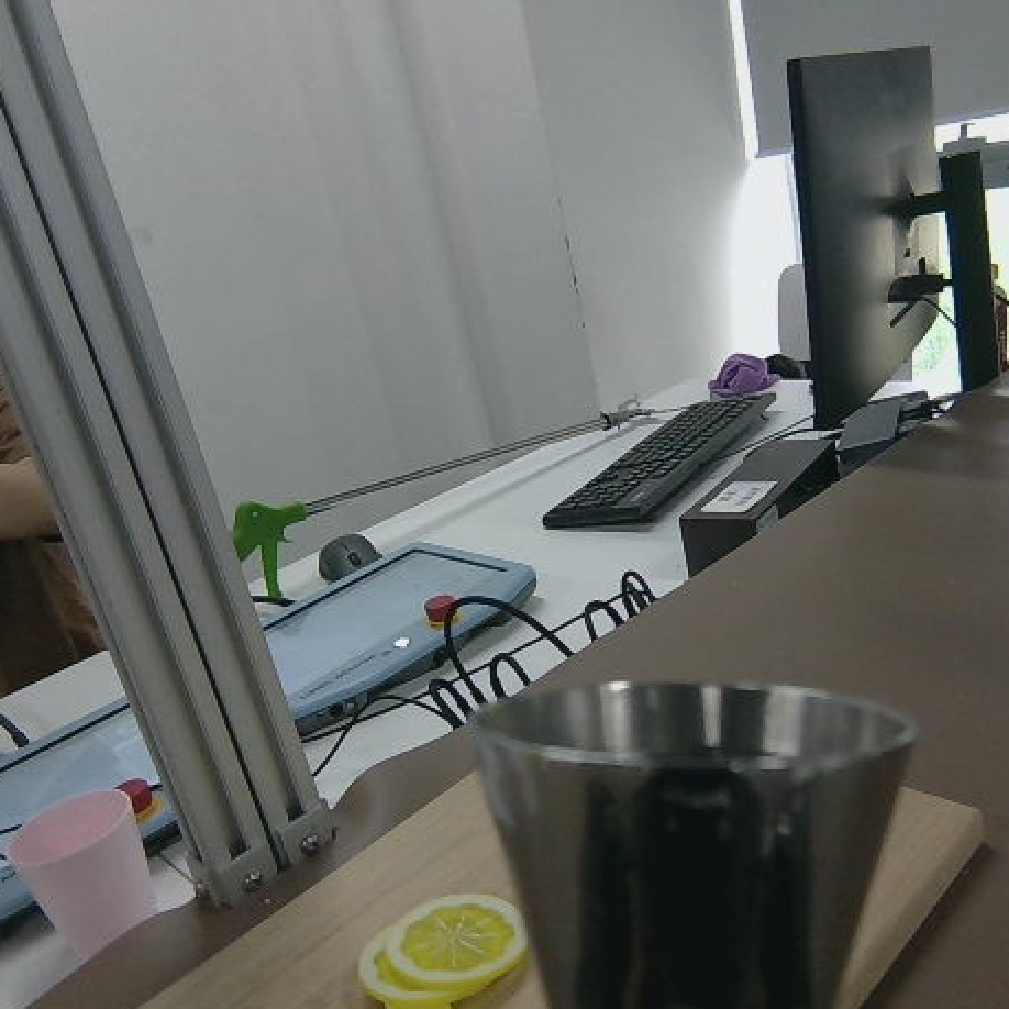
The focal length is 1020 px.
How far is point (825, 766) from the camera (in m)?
0.093
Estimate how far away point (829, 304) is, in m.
0.909
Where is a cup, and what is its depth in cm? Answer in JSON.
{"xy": [695, 829], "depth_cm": 9.3}
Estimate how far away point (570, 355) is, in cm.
245.9
